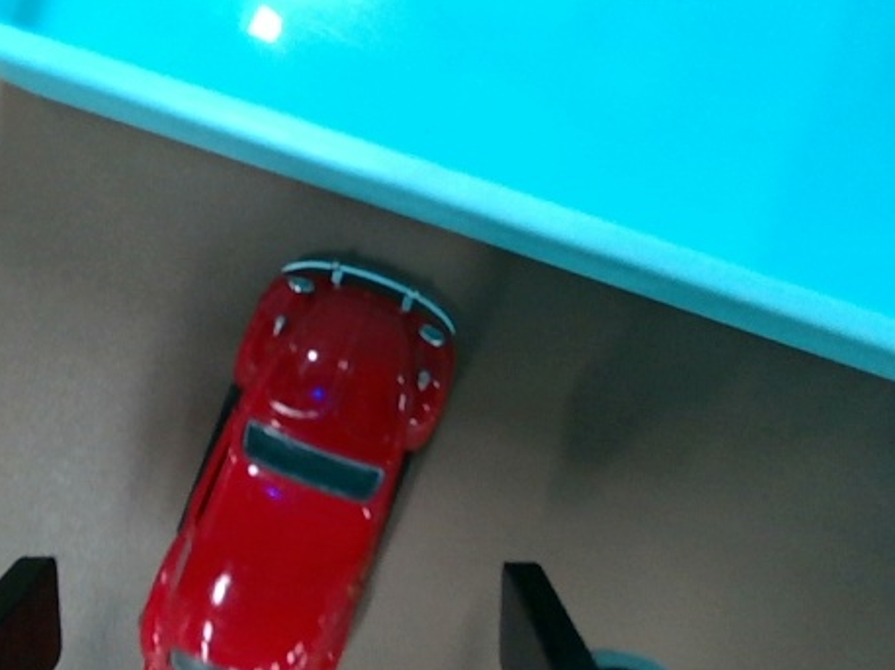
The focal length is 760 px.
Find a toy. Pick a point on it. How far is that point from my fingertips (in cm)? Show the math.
Where the fingertips would meet: at (286, 579), depth ~ 16.4 cm
Toy: at (303, 545), depth ~ 15.8 cm
Ahead = object depth - fingertip depth = 15.8 - 16.4 = -0.6 cm
Right of the fingertips ~ 0.4 cm
Down from the fingertips ~ -0.9 cm
Straight-line distance = sqrt(ahead**2 + right**2 + down**2) = sqrt((-0.6)**2 + 0.4**2 + (-0.9)**2) = 1.2 cm
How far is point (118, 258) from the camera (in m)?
0.185
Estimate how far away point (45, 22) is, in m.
0.180
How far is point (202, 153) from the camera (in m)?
0.185
